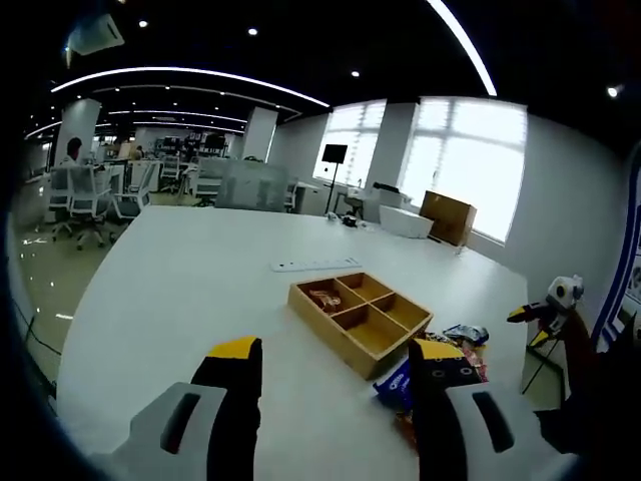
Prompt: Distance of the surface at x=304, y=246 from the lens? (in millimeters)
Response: 701 millimeters

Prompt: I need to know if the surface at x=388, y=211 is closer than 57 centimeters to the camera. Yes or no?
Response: no

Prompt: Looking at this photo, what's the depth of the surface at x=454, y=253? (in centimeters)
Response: 126.1 centimeters

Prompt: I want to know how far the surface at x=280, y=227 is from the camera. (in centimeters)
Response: 83.2 centimeters

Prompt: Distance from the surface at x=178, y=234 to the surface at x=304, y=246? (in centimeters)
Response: 41.9 centimeters

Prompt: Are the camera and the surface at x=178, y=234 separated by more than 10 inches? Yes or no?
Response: yes

